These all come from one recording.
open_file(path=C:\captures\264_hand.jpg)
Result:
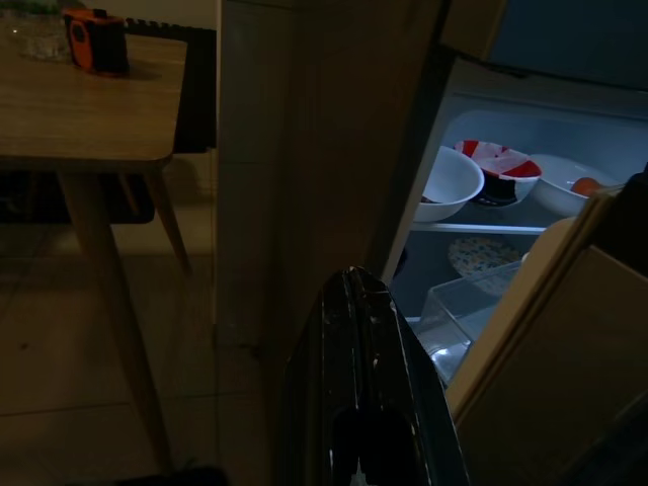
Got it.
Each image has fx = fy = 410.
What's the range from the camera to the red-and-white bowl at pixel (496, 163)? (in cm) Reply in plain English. It's roughly 60.8 centimetres from the lens.
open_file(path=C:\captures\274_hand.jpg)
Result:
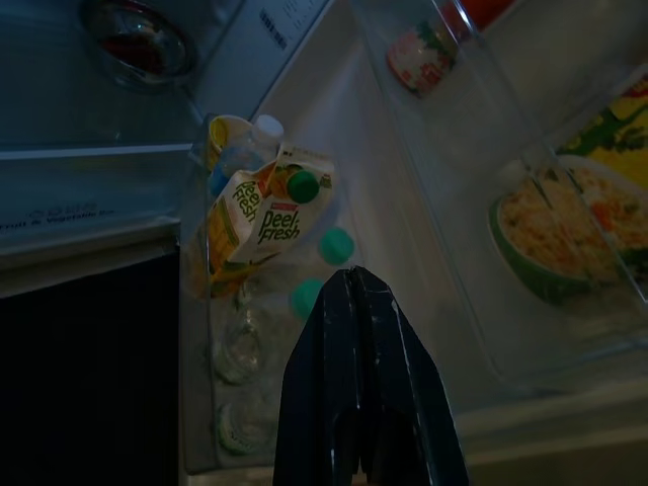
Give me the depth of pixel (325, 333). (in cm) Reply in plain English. Around 8.0 centimetres.
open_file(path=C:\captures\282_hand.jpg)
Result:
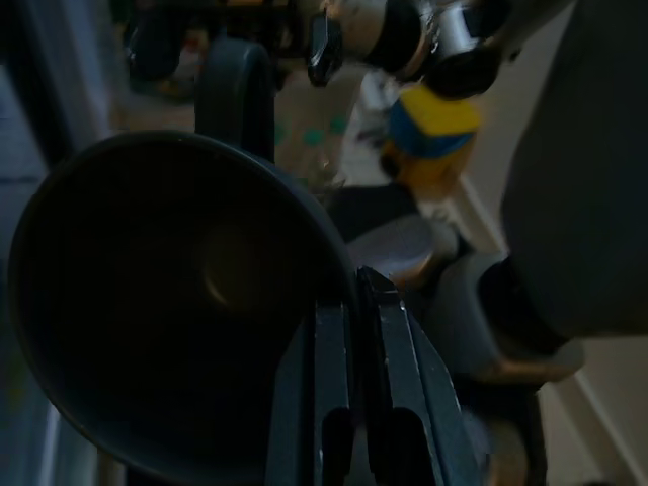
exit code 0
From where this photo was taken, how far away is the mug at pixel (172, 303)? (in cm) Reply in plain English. Roughly 14.6 centimetres.
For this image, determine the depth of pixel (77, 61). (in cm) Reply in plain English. I'd estimate 48.4 centimetres.
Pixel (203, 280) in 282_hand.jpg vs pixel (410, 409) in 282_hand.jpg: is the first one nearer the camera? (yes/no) No.
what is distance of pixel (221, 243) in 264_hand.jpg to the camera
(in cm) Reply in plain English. I'd say 93.5 centimetres.
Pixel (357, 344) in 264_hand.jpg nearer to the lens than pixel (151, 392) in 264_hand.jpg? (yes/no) Yes.
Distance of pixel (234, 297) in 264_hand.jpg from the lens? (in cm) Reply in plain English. It's about 103.5 centimetres away.
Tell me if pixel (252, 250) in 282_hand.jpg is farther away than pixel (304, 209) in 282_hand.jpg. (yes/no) Yes.
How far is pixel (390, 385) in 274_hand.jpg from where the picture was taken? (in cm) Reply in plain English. 6.8 centimetres.
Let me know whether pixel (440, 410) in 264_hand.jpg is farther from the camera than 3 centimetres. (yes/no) Yes.
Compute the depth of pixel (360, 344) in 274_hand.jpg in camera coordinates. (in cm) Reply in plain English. Roughly 7.7 centimetres from the viewpoint.
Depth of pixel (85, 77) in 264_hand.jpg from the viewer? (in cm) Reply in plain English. The depth is 59.3 centimetres.
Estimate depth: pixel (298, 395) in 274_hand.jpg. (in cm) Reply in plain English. 7.6 centimetres from the camera.
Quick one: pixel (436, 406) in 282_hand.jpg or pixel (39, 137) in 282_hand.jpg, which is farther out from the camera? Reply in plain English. Pixel (39, 137) in 282_hand.jpg is the more distant one.
